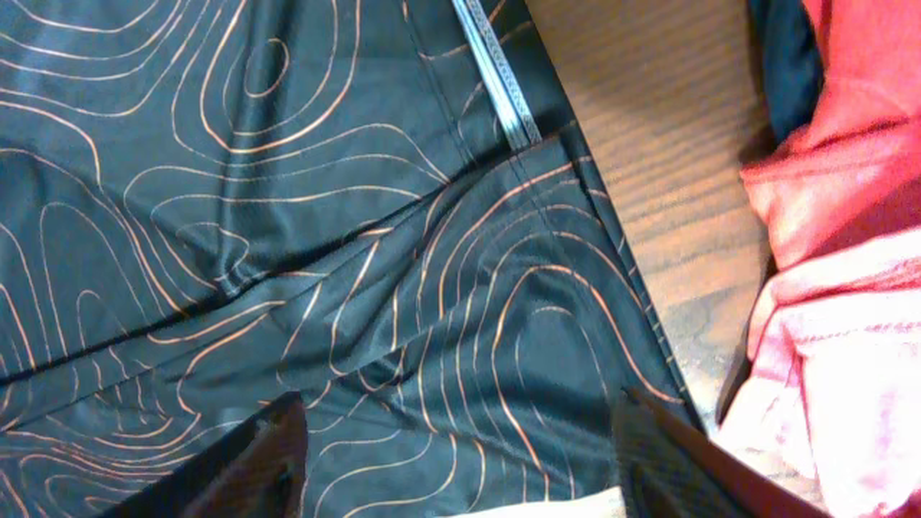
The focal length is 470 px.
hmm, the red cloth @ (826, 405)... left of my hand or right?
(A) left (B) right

B

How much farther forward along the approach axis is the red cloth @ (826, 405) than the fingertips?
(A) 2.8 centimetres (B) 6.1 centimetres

B

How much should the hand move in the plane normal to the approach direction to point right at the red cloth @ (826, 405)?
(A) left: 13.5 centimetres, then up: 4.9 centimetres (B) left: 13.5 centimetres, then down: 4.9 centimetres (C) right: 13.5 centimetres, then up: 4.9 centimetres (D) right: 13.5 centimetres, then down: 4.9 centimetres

D

